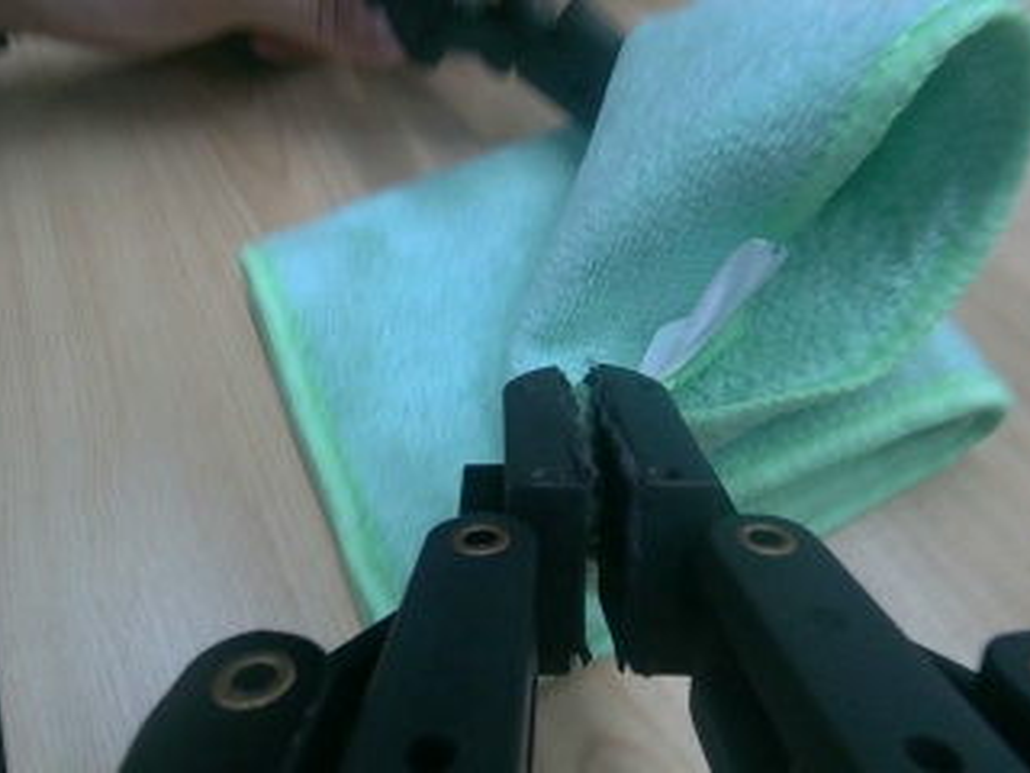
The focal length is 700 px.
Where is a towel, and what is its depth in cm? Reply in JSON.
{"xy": [815, 136], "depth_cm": 8.8}
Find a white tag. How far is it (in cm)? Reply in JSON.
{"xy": [751, 265], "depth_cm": 10.2}
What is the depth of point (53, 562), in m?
0.15
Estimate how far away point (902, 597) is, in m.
0.13
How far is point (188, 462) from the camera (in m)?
0.16
